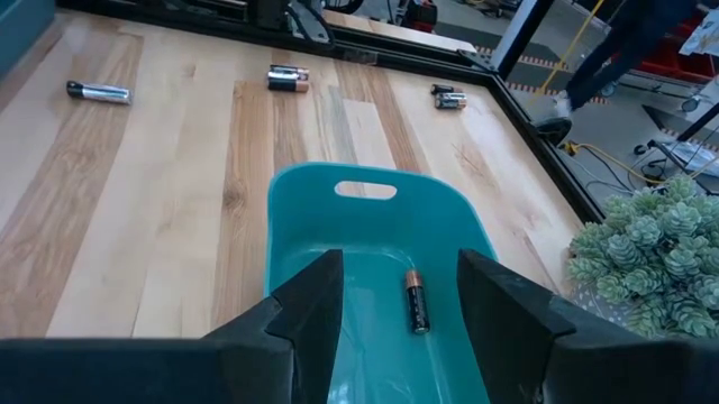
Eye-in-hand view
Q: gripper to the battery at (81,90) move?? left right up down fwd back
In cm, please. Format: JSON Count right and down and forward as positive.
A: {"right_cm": -27.2, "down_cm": -3.7, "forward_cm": 25.2}
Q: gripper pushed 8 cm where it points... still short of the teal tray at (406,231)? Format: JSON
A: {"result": true}
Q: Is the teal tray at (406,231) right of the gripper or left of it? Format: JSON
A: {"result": "right"}
